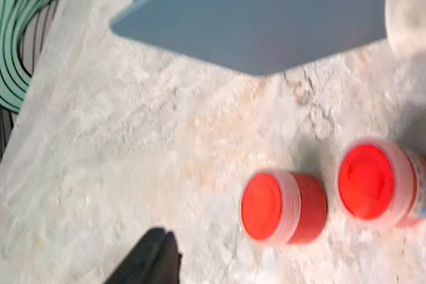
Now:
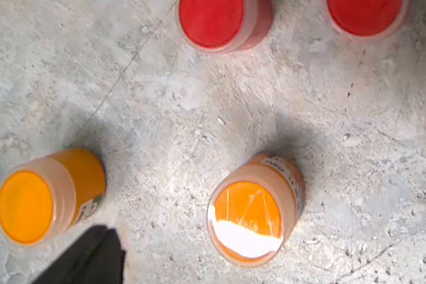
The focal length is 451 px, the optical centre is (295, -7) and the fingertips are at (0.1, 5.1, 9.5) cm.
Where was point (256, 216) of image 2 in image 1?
out of view
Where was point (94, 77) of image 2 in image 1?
[208, 276]
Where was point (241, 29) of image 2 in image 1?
[282, 221]
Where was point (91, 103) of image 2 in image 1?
out of view
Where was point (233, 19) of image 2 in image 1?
[274, 213]
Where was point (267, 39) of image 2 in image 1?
[325, 231]
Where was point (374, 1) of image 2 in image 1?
[372, 186]
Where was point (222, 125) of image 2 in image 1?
out of view
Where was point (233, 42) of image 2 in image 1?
[277, 234]
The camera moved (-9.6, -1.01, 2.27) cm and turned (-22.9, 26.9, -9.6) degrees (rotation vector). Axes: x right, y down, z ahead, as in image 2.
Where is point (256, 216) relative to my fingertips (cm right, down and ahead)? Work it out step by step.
Match in image 1: out of view, so can't triangulate
Depth by eye: about 17.2 cm
Right of the camera: about -1.5 cm
Down from the camera: about 8.0 cm
From the fingertips = (right, down, depth) - fingertips = (-1.5, 8.0, 17.2) - (0.1, 5.1, 9.5) = (-1.6, 2.9, 7.7) cm
Between the fingers? no
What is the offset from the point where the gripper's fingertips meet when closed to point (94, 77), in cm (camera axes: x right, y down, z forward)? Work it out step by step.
Match in image 1: (208, 276)
Lens distortion: small
Corrected for the turn = (208, 276) rotated by (22.9, -26.9, 9.6) degrees = (-57, 64)
Shift in x = -57 - 94 = -151 px
Pixels from centre = -57 - 295 = -352 px
Depth = (focal length * move right - pixels from centre * move ahead) / shift = (451 * (-9.6) - (-352) * 2.27) / (-151) = (-4329.6 - (-799.04)) / (-151) = -3530.56 / (-151) = 23.4 cm
Right of the camera: about -10.5 cm
Down from the camera: about 4.1 cm
From the fingertips = (right, down, depth) - fingertips = (-10.5, 4.1, 23.4) - (0.1, 5.1, 9.5) = (-10.6, -1.0, 13.9) cm
Between the fingers? no
